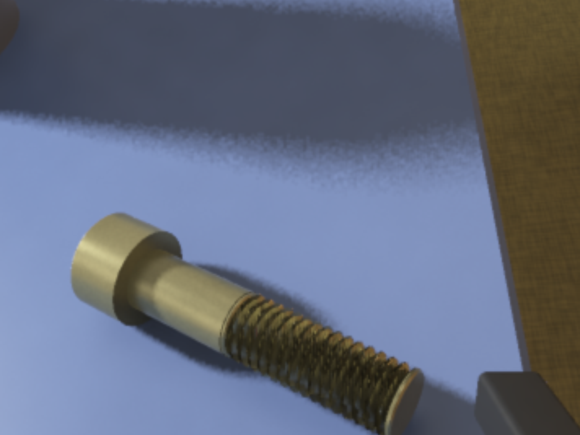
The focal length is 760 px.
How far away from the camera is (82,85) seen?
25.4 centimetres

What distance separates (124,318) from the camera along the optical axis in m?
0.18

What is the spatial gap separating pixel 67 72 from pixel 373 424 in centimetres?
17.0

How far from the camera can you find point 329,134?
0.22m

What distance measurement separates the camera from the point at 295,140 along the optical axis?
0.718 feet

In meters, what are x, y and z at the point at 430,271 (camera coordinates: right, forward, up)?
(0.034, 0.184, -0.013)

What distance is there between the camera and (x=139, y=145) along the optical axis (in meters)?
0.23

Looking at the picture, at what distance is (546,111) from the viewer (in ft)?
4.30

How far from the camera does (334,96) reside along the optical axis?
8.93 inches

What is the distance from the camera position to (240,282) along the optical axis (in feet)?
0.63

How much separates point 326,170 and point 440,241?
39 millimetres

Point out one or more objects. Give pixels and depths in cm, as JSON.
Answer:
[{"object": "bolt", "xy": [240, 325], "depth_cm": 16.4}]

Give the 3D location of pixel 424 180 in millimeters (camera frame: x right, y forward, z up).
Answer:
(35, 202, 10)

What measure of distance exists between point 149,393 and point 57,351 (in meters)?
0.03
